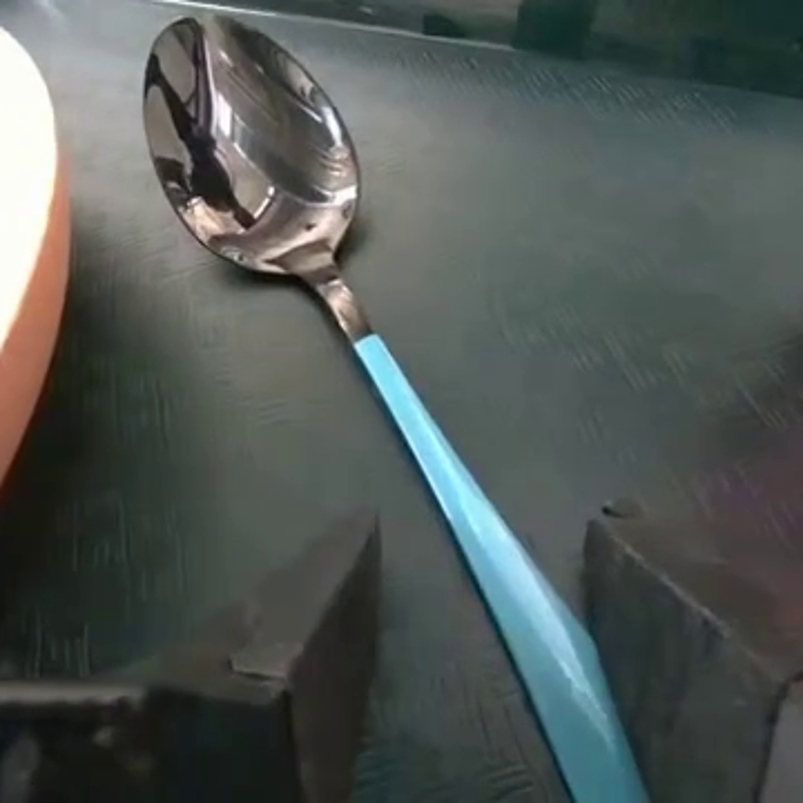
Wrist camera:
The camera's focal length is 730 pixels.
(1) In a pixel editor, which arrow, right or left, would you hold to drag a marker placed on the light blue handle at (x=540, y=632) over to the spoon at (x=248, y=141)?
Solution: left
(2) If someone blew on the light blue handle at (x=540, y=632) from the side facing away from the middle of the photo, which way would it drift in the image, left or right?
Solution: left
(3) Would a small rightward step of the gripper, as seen by the wrist camera, shrink its side-to-side gap to the spoon at (x=248, y=141)?
Solution: no
